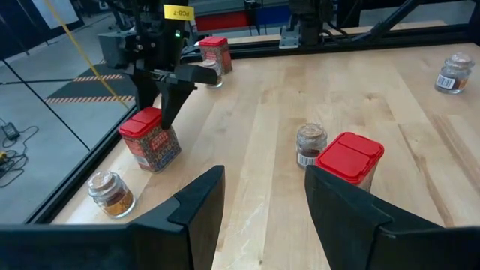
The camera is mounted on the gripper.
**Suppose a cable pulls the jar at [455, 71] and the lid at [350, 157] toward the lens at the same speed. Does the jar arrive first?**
no

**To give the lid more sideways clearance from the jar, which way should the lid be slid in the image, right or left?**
left

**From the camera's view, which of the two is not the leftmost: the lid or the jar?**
the jar

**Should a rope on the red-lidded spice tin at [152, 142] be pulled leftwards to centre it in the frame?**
no

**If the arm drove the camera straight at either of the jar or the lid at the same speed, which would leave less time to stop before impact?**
the lid

